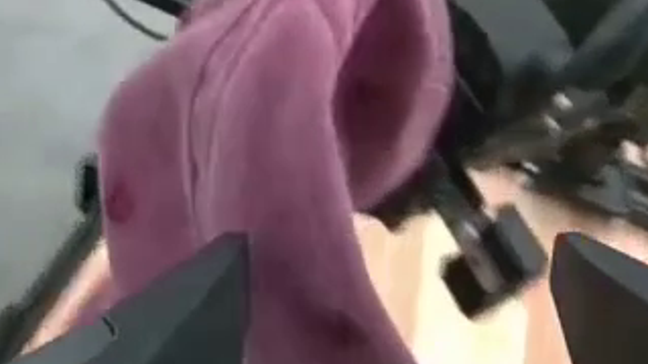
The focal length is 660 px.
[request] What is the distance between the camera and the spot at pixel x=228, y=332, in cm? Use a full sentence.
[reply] From where the picture was taken, the spot at pixel x=228, y=332 is about 9.3 centimetres away.
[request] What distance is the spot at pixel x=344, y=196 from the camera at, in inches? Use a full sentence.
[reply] The spot at pixel x=344, y=196 is at a depth of 4.5 inches.
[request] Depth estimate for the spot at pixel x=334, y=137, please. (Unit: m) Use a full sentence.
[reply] From the viewpoint of this photo, the spot at pixel x=334, y=137 is 0.114 metres away.
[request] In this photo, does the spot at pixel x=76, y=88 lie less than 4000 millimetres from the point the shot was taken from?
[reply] Yes.
